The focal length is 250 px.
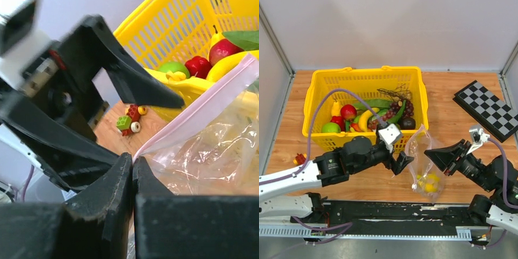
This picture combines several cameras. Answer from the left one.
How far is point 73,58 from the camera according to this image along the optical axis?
227 mm

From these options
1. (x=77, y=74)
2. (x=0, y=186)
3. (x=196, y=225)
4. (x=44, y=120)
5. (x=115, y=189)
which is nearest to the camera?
(x=196, y=225)

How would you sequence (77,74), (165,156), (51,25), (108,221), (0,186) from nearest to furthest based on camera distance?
(108,221) < (165,156) < (77,74) < (51,25) < (0,186)

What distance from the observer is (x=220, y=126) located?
176mm

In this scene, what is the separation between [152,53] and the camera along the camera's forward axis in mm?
566

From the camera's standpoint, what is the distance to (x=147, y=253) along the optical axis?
30 mm

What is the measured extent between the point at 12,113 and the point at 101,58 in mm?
113

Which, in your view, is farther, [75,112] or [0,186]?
[0,186]

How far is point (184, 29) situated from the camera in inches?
22.77

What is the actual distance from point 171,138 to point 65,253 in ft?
0.337

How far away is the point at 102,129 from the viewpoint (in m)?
0.791

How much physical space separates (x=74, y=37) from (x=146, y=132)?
0.446 metres

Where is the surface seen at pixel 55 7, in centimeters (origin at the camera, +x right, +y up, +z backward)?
(-21.0, 34.8, -71.4)

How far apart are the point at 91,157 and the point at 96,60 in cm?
11.0

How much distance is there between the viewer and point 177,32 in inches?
22.59

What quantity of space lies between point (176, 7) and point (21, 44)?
453 millimetres

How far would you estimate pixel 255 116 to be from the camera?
0.603 feet

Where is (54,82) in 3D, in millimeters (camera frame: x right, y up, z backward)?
(-66, 42, -222)

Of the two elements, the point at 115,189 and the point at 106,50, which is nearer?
the point at 115,189

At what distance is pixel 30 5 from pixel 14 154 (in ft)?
2.392

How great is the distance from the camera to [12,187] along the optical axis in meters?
0.843

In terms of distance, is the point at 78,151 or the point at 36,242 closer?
the point at 36,242

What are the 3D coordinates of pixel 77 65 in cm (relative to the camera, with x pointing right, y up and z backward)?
(-4.7, 5.9, -23.2)
